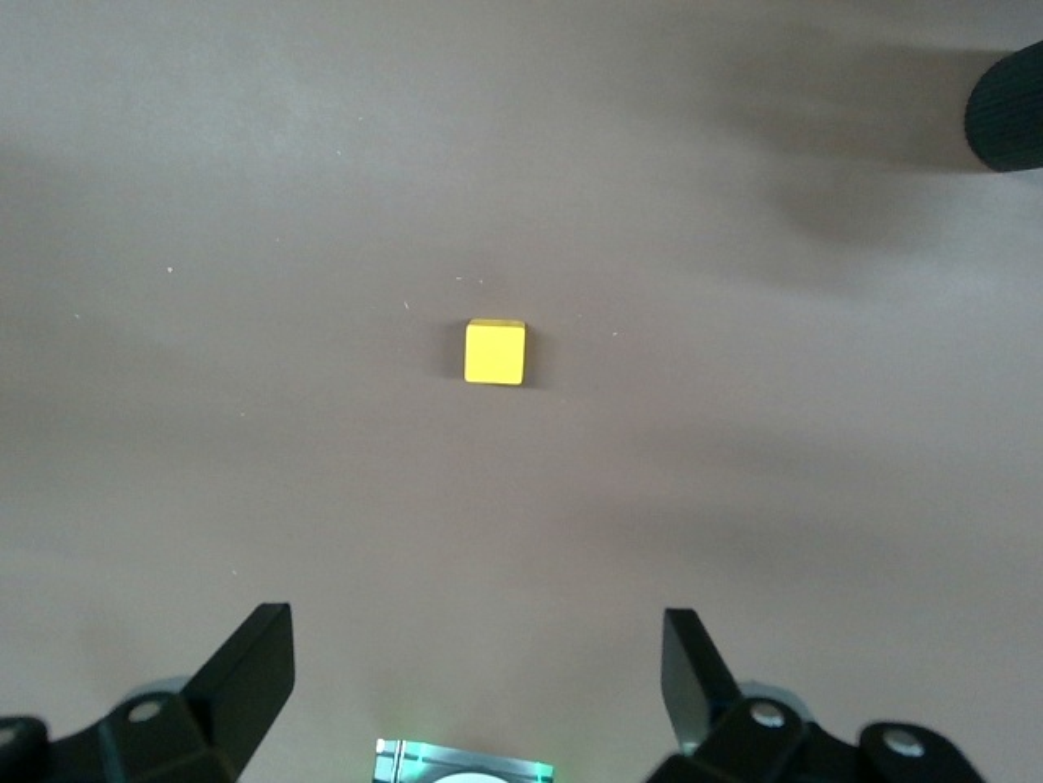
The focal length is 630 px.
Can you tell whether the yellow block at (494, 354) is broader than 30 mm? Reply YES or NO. YES
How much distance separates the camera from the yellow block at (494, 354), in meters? 0.537
